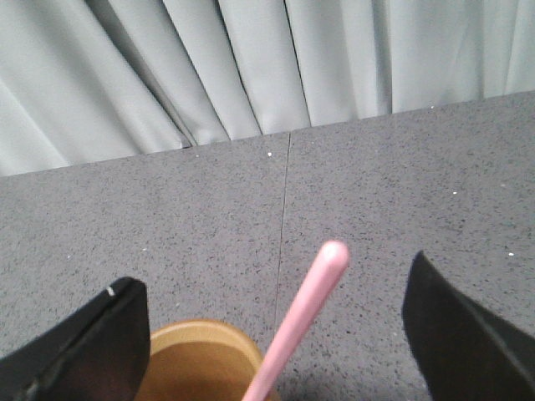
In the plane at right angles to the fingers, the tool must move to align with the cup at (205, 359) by three centimetres left and eight centimetres down.
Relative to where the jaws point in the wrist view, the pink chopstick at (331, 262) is one centimetre up.
